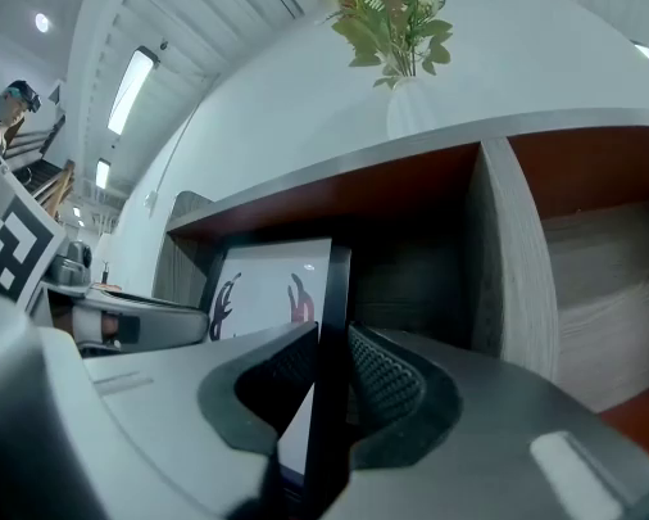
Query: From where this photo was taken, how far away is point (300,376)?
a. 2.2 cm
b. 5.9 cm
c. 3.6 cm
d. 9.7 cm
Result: d
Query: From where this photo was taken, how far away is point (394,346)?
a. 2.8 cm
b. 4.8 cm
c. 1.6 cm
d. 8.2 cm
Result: d
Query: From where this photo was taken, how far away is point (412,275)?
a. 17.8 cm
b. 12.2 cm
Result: a
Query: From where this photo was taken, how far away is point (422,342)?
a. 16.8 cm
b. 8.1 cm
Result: b
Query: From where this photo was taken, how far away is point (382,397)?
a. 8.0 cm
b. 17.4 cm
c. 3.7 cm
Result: a
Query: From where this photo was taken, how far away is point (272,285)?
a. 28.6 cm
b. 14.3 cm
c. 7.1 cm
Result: b
